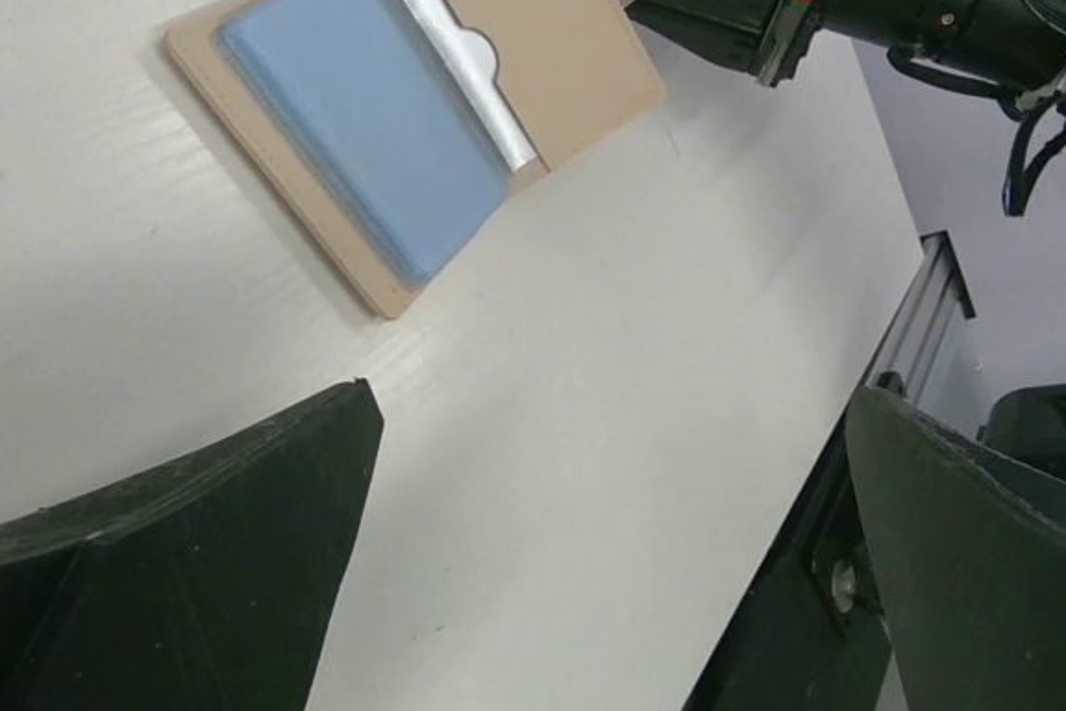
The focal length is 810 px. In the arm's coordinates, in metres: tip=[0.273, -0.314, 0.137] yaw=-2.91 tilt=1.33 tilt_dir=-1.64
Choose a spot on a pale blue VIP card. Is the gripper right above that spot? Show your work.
Pale blue VIP card: pixel (332, 54)
Where the gripper would land: (271, 448)
Offset right in the picture ≈ -0.006 m, after correcting for the viewing angle (in raw pixels, the point is right of the landing spot)
Offset up in the picture ≈ 0.121 m
Picture right, in the arm's axes = (cos(yaw), sin(yaw)) = (cos(-2.91), sin(-2.91)) = (-0.973, -0.230)
Picture up, in the arm's axes = (-sin(yaw), cos(yaw)) = (0.230, -0.973)
Move = offset right × picture right + offset up × picture up = -0.006 × (-0.973, -0.230) + 0.121 × (0.230, -0.973) = (0.034, -0.116) m
Goal = tip + move = (0.273, -0.314) + (0.034, -0.116) = (0.307, -0.430) m
Length of the move = √(0.034² + (-0.116)²) = 0.121 m
Lined up (within 0.02 m)? 0.121 ≥ 0.02, so no
